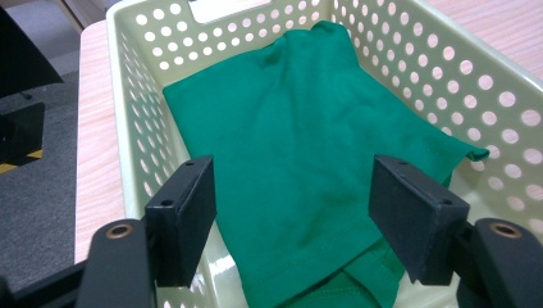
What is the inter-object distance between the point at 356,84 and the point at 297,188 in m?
0.10

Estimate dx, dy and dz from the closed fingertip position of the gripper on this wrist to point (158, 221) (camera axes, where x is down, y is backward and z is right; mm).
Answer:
(9, 45, -38)

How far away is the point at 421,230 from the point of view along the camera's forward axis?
0.239 ft

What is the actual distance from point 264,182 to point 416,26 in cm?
15.3

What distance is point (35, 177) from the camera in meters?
1.07

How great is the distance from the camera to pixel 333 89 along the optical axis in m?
0.22

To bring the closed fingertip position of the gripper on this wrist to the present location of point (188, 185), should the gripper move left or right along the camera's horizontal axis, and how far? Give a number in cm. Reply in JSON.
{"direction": "left", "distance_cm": 3.3}

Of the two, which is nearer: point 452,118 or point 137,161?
point 137,161

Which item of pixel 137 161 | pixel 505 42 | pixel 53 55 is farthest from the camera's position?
pixel 53 55

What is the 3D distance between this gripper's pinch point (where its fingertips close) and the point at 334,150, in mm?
88

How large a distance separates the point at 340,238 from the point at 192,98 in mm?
164

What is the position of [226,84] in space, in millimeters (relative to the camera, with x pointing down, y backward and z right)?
(-61, -243, -39)

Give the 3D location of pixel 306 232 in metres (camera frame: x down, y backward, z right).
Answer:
(0.048, -0.171, 0.022)

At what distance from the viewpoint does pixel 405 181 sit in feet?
0.27

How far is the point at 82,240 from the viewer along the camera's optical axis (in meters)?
0.21

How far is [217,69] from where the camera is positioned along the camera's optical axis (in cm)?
25.4

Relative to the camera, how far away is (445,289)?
0.543ft

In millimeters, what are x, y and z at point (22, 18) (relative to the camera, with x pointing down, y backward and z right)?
(-879, -1795, -1612)

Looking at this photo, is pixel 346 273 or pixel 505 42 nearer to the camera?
pixel 346 273

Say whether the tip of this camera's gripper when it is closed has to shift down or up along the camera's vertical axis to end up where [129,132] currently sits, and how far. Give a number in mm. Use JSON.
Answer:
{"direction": "up", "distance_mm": 19}

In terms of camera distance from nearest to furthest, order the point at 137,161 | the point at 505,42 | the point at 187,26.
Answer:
the point at 137,161 < the point at 187,26 < the point at 505,42

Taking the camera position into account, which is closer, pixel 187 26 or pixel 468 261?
pixel 468 261

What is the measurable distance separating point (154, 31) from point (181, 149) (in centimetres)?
10.8

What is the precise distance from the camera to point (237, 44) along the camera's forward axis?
0.936ft

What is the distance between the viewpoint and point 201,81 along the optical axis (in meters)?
0.25

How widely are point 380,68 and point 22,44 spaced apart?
130.5 centimetres

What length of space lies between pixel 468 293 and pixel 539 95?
0.438ft
